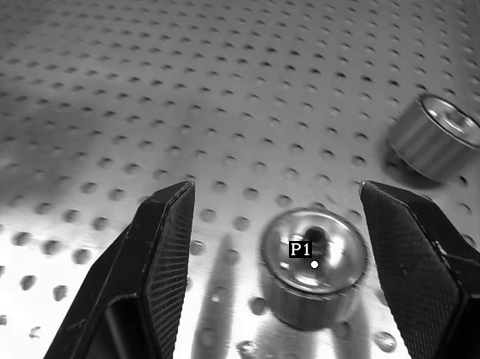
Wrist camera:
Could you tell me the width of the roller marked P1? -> Probably around 3.6 centimeters.
